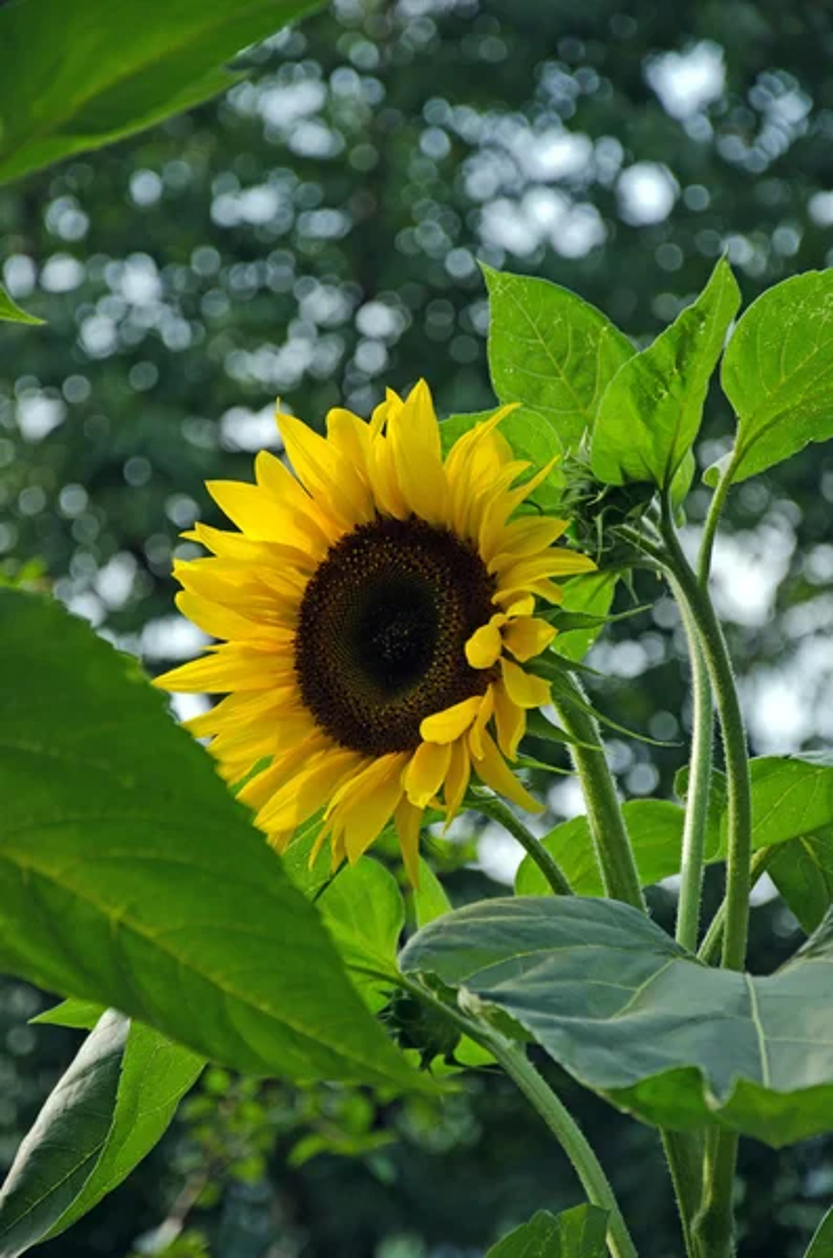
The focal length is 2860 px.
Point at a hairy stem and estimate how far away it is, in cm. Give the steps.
Position in the image: (733, 751)
Edges: (670, 525), (741, 965)
Span in the image = sqrt((741 - 670)^2 + (965 - 525)^2) = 446 px
Physical span ≈ 16.1 cm
Depth = focal length * physical span / span in the image = 2860 * 16.1 / 446 = 103.2 cm
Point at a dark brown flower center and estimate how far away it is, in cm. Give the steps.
Position in the image: (391, 632)
Edges: (349, 747), (431, 527)
Span in the image = sqrt((431 - 349)^2 + (747 - 527)^2) = 235 px
Physical span ≈ 9.7 cm
Depth = focal length * physical span / span in the image = 2860 * 9.7 / 235 = 118.1 cm
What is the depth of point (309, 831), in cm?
112.7
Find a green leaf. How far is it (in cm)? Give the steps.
Position in the image: (664, 393)
Edges: (613, 483), (731, 269)
Span in the image = sqrt((731 - 613)^2 + (483 - 269)^2) = 244 px
Physical span ≈ 9.1 cm
Depth = focal length * physical span / span in the image = 2860 * 9.1 / 244 = 106.7 cm
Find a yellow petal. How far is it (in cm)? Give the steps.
Position in the image: (420, 456)
Edges: (414, 386), (429, 523)
Span in the image = sqrt((429 - 414)^2 + (523 - 386)^2) = 138 px
Physical span ≈ 5.4 cm
Depth = focal length * physical span / span in the image = 2860 * 5.4 / 138 = 111.9 cm
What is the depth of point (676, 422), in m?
1.060
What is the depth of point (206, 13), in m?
0.678
